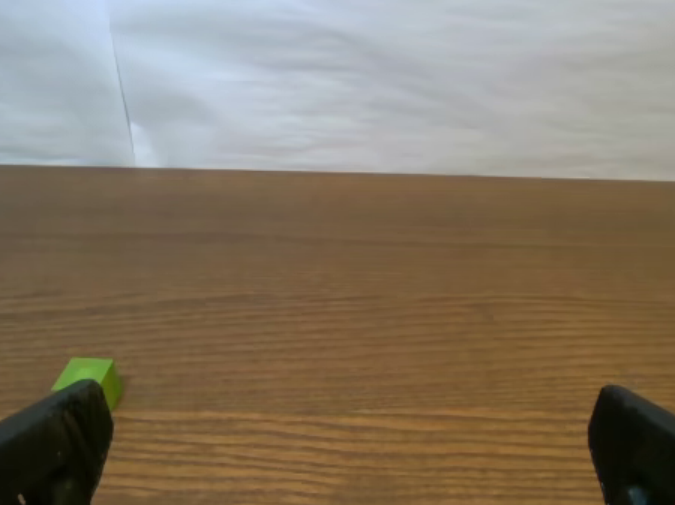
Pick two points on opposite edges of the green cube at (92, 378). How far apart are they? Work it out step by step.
Actual size ~ 3.5 cm
Opposite edges: (65, 369), (122, 388)
Size in the image = sqrt((122 - 65)**2 + (388 - 369)**2) = 60 px
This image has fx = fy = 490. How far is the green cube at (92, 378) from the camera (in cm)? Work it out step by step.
Distance from the camera = focal length * actual size / size in the image = 490 * 3.5 / 60 = 28.6 cm
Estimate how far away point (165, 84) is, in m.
0.577
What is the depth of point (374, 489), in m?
0.269
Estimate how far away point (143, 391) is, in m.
0.321
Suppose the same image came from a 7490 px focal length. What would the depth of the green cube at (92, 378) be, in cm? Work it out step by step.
Distance from the camera = focal length * actual size / size in the image = 7490 * 3.5 / 60 = 436.9 cm
